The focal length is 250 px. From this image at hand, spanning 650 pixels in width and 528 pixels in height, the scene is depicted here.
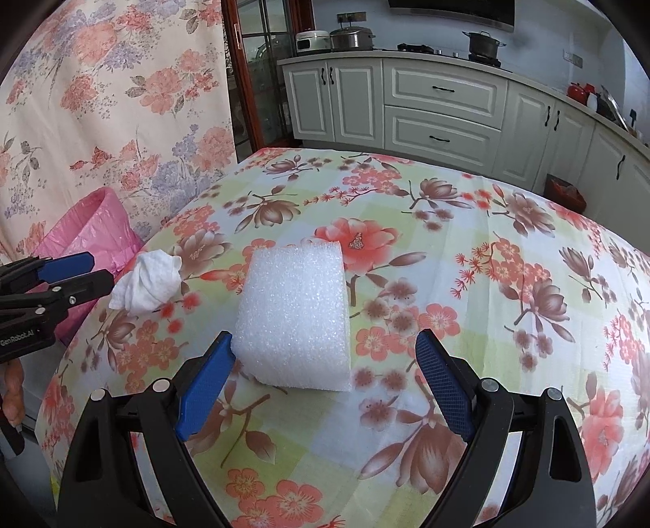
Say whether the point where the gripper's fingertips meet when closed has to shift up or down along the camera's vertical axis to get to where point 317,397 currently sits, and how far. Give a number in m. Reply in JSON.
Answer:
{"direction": "down", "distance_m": 0.041}

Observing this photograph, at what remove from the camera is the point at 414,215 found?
0.781ft

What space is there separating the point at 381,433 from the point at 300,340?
0.079 metres

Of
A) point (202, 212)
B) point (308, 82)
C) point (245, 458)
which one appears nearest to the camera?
point (245, 458)

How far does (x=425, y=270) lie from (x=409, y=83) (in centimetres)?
147.0

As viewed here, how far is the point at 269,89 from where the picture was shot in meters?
1.576

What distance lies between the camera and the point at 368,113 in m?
1.394

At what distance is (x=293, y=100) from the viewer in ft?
5.155

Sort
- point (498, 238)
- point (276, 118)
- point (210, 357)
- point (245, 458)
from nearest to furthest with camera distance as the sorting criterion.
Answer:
1. point (210, 357)
2. point (245, 458)
3. point (498, 238)
4. point (276, 118)

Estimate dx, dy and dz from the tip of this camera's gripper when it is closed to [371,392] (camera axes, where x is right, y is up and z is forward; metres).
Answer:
(0.026, -0.038, 0.007)

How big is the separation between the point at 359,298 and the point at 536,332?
14.8cm

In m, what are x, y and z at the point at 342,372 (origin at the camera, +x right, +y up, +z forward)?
(0.007, -0.048, 0.110)

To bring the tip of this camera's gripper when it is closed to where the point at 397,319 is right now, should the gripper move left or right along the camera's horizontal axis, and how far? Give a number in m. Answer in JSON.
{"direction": "right", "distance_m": 0.048}

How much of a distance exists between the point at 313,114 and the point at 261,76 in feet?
1.796

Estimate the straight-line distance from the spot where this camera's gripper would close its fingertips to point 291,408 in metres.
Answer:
0.053

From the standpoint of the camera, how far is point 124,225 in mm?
272

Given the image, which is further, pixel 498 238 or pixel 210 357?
pixel 498 238

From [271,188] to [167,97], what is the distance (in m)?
0.401

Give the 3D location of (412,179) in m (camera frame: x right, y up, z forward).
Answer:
(0.107, 0.110, 0.285)

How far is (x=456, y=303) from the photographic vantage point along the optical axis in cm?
16.7

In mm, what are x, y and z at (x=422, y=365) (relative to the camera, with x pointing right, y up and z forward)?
(45, -45, 105)

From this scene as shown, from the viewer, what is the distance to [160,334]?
0.177 metres

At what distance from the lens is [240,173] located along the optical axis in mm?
350

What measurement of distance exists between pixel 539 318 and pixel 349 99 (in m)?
1.690

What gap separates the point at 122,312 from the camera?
7.80 inches

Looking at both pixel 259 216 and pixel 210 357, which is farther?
pixel 259 216

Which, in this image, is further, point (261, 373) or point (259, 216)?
point (259, 216)
